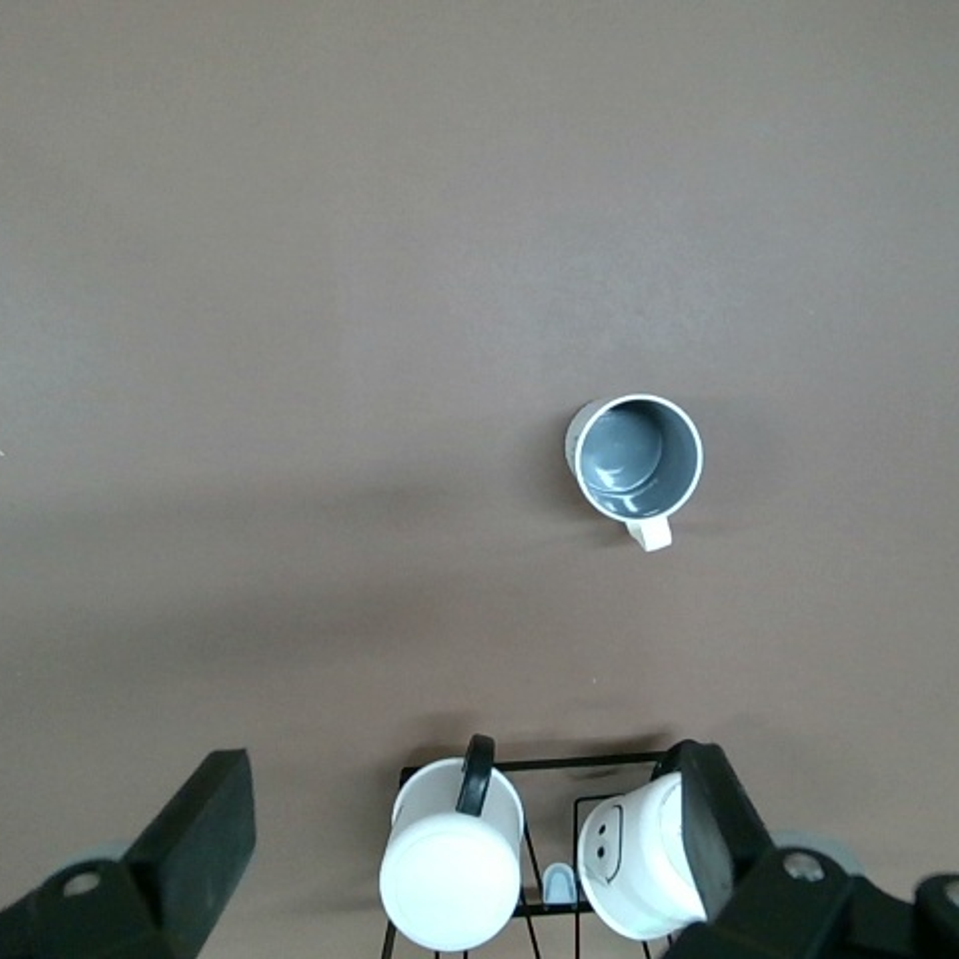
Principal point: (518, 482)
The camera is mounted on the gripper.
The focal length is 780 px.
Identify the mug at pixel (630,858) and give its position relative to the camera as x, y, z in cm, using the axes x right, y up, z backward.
(7.0, -23.6, -48.4)
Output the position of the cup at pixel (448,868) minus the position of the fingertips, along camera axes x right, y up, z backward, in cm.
(-3.1, -17.2, -29.8)
